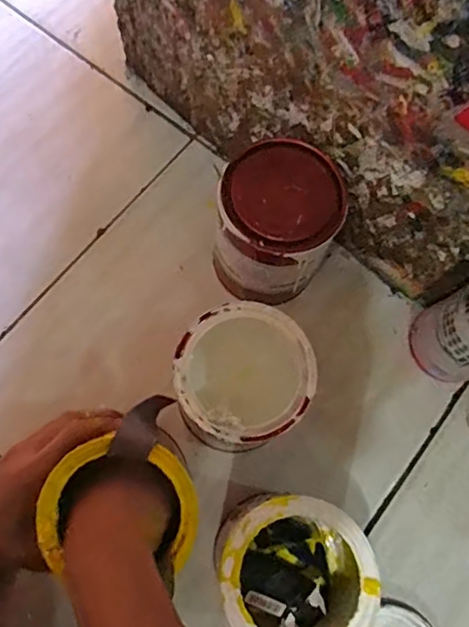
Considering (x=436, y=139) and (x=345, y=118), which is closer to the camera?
(x=436, y=139)

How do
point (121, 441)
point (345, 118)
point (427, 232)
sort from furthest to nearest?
point (427, 232), point (345, 118), point (121, 441)

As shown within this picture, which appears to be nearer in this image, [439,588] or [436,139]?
[436,139]

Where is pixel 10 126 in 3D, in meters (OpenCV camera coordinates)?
(-0.263, -0.219, 0.623)

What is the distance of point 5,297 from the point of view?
568 millimetres

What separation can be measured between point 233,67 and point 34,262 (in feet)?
0.943

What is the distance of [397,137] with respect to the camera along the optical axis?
16.31 inches

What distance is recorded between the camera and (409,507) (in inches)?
21.04

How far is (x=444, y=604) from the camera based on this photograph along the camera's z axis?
1.674ft

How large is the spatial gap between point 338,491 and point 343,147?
1.049ft

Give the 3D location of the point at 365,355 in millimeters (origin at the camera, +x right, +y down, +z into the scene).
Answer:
(137, 44, 579)

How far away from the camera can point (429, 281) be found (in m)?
0.540

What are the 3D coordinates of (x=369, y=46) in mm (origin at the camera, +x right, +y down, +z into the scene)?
(88, -175, 363)

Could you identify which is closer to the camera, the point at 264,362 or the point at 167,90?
the point at 264,362

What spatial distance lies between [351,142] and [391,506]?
1.121 ft

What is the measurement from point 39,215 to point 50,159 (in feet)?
0.228

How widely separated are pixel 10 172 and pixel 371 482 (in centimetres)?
50.9

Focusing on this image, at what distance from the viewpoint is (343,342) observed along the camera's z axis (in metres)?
0.581

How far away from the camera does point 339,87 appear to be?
41.2 cm

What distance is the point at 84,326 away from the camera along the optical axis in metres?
0.561

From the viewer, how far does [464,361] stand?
1.580ft

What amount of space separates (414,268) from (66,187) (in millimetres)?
383

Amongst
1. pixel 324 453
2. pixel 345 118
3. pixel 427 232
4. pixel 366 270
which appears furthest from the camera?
pixel 366 270
